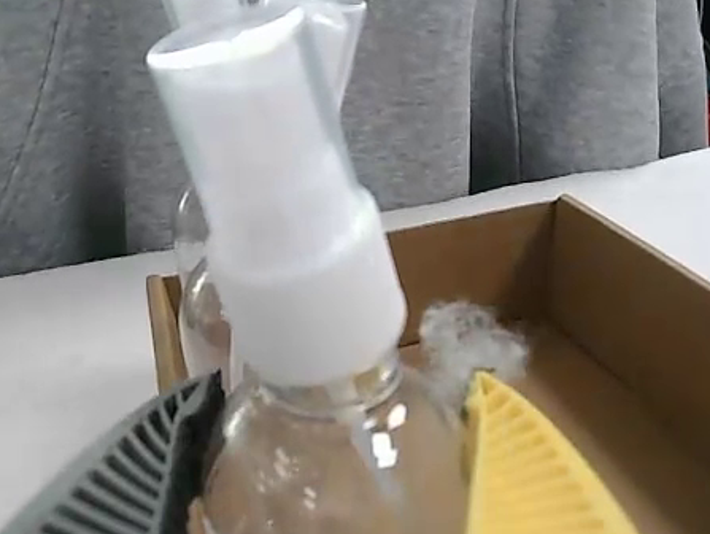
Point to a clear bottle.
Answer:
(315,496)

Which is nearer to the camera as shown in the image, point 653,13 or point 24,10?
point 24,10

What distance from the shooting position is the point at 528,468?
0.102 metres

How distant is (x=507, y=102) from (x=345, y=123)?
10.9 cm

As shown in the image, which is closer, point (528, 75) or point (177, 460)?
point (177, 460)

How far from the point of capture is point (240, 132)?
0.085m

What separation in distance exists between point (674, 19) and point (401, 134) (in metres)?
0.183

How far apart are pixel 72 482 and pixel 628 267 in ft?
0.642

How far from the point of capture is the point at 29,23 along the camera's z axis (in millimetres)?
313

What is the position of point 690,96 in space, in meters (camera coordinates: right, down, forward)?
(0.201, -0.103, 0.447)

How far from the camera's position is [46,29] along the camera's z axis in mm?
316

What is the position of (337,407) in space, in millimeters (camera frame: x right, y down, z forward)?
(-3, 21, 106)

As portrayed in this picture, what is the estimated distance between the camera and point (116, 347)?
281 mm

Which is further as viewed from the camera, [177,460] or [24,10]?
[24,10]

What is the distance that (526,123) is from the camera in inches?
16.46

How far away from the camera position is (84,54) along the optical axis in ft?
1.066

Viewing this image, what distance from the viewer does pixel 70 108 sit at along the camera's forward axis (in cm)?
33.9

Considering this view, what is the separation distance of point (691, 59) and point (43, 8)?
36.3 centimetres
